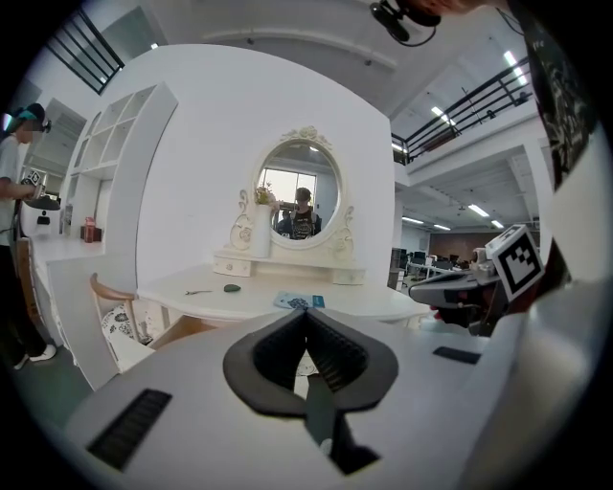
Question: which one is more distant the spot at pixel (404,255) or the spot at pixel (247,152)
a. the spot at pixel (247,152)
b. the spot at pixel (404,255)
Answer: b. the spot at pixel (404,255)

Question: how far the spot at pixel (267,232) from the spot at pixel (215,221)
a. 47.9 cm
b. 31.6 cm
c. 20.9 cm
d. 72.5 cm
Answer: b. 31.6 cm

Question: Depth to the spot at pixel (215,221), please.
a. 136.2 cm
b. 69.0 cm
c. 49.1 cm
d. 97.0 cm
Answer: b. 69.0 cm

